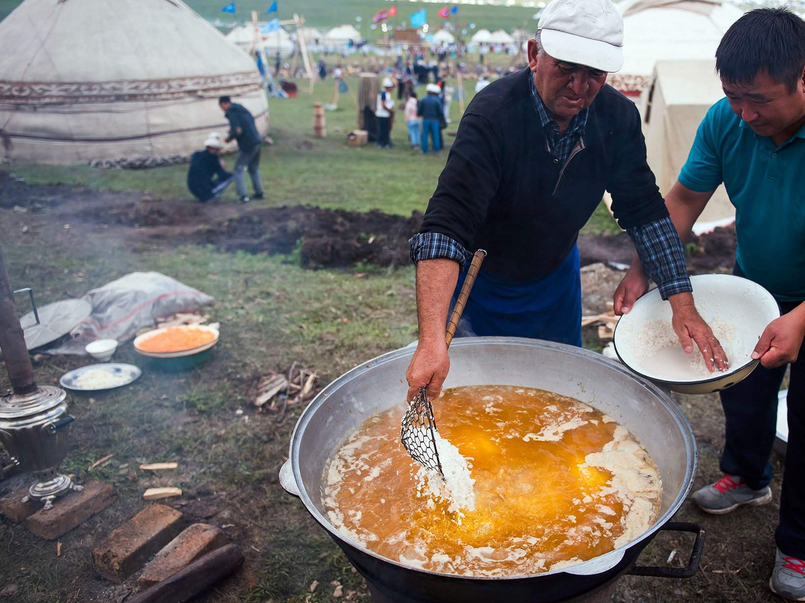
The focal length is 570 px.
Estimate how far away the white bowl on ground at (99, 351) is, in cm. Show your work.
Endpoints: (84, 349), (116, 349)
True span ≈ 23.9 cm
Span in the image = 116 − 84 = 32 px
Depth = focal length × true span ÷ span in the image = 570 × 23.9 ÷ 32 = 425.7 cm
